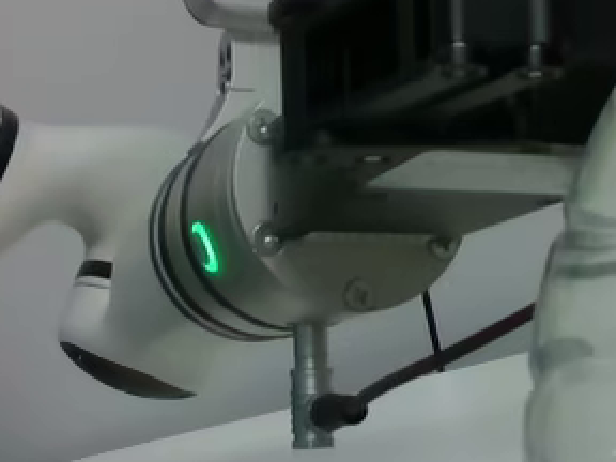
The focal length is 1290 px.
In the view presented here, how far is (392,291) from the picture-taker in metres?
0.260

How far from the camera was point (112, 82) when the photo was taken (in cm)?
74.0

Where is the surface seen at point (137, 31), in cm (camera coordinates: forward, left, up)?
(73.3, 9.2, 10.9)

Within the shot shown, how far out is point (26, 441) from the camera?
784 millimetres

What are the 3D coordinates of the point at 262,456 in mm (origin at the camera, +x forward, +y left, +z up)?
(713, 25, -124)

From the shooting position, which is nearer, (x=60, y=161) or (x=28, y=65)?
(x=60, y=161)

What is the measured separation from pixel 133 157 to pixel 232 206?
157 millimetres

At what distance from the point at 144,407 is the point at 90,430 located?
1.36 inches

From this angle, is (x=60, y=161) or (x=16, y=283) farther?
(x=16, y=283)

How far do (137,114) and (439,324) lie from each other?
22.2cm

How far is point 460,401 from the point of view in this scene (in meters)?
0.723

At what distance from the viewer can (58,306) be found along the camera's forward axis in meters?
0.758

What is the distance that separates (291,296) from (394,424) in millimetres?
472

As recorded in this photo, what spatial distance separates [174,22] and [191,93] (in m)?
0.039

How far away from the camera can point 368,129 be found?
16.5 centimetres

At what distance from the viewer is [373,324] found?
796mm

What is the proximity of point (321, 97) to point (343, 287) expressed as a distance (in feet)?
0.311

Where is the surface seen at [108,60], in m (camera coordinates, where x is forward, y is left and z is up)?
(0.737, 0.109, 0.093)

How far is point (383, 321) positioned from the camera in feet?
2.619

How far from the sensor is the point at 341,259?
25.4 cm
